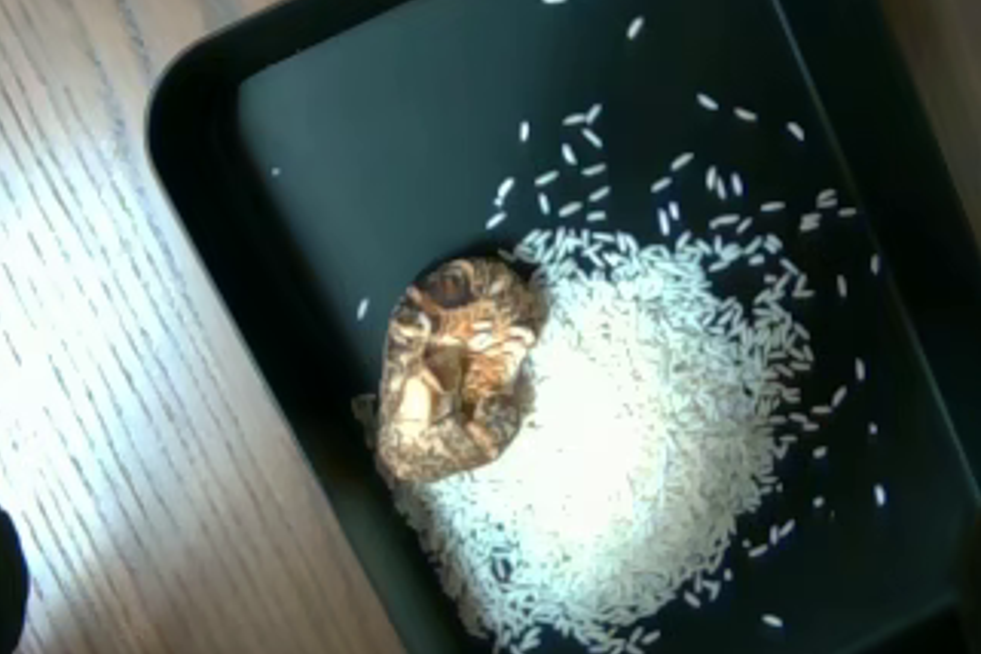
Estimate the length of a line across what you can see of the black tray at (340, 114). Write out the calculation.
Physical size ≈ 19.4 cm
Edge pixels: (334, 503), (958, 215)
Size in the image = √((958 - 334)² + (503 - 215)²) = 687 px
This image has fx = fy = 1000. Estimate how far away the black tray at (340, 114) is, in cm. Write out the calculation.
Distance = focal length × physical size / size in the image = 1000 × 19.4 / 687 = 28.2 cm
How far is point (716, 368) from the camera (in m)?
0.305
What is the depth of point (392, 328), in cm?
27.9
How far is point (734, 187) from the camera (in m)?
0.299
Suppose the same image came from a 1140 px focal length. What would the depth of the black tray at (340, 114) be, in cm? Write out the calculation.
Distance = focal length × physical size / size in the image = 1140 × 19.4 / 687 = 32.2 cm
